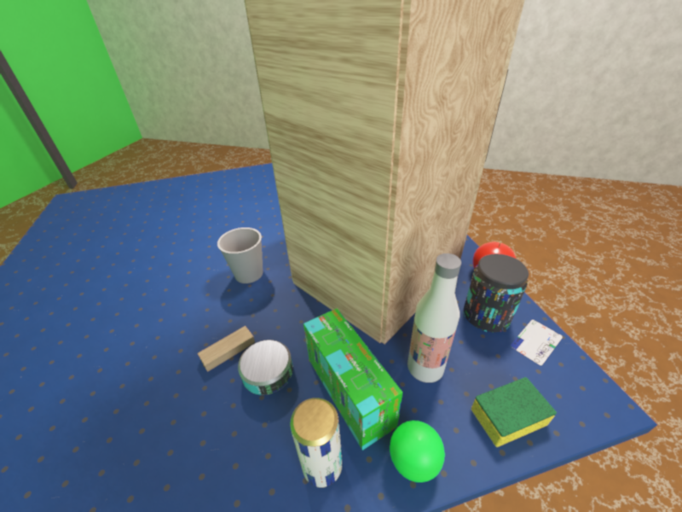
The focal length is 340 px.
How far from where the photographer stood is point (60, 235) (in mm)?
913

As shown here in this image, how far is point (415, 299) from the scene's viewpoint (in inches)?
24.75

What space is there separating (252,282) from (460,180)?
470mm

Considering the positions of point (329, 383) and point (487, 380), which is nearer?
point (329, 383)

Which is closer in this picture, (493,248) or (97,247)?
(493,248)

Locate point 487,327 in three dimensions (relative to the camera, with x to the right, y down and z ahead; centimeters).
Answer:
(26.2, 12.8, 60.5)

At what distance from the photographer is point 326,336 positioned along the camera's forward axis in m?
0.500

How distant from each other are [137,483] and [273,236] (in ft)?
1.834

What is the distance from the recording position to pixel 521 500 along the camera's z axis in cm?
106.0

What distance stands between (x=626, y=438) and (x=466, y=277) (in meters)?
0.354

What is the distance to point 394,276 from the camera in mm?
512

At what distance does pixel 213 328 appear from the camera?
2.117ft

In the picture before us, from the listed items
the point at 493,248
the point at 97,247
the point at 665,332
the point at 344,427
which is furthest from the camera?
the point at 665,332

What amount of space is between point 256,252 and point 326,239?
20.4 cm

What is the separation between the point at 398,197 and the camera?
16.62 inches

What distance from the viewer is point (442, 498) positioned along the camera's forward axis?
1.389 ft

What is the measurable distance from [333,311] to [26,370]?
0.549 m

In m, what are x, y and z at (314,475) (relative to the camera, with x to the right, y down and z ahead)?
(-0.033, 0.266, 0.409)

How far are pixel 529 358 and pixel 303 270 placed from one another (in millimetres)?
434

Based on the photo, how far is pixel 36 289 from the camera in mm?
748

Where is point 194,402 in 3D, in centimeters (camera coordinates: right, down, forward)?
(-23.1, 23.1, 53.3)

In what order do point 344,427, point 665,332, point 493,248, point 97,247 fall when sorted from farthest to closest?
point 665,332 > point 97,247 > point 493,248 > point 344,427

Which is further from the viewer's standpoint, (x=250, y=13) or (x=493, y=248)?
(x=493, y=248)
